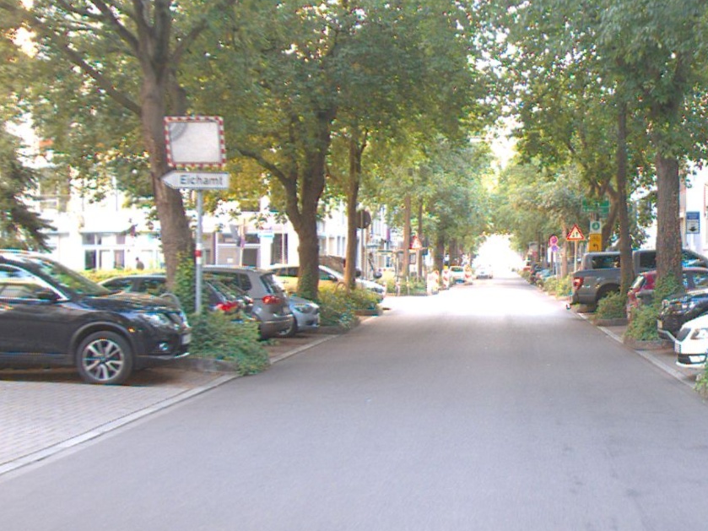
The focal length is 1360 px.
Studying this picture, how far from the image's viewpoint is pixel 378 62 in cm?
2975

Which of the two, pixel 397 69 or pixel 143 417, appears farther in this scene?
pixel 397 69

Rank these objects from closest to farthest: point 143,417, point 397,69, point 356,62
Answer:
point 143,417
point 397,69
point 356,62

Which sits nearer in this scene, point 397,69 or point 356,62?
point 397,69

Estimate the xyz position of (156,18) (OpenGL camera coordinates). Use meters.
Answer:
(-3.00, 3.62, -21.44)

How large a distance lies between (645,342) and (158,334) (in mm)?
10904

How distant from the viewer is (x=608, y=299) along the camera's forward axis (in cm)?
3742

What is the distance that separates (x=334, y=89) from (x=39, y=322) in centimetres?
1239

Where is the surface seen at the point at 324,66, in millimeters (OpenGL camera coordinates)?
(-623, 4184, -30356)

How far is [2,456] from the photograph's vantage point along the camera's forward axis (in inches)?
478

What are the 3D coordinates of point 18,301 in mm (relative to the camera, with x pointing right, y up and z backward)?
(-4455, -468, -18938)

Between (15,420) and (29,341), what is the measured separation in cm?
417

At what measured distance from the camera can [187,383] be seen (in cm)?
1925

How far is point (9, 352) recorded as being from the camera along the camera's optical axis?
18.9m

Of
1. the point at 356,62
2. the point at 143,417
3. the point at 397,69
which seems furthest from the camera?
the point at 356,62

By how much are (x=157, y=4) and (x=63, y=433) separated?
909 centimetres

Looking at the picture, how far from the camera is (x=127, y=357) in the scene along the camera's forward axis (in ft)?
61.9

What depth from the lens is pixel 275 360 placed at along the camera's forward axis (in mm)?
24015

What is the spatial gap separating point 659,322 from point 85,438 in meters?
13.7

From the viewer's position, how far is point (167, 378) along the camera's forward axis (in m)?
19.8

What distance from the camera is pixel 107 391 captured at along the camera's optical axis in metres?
18.1

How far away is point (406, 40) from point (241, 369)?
11317mm
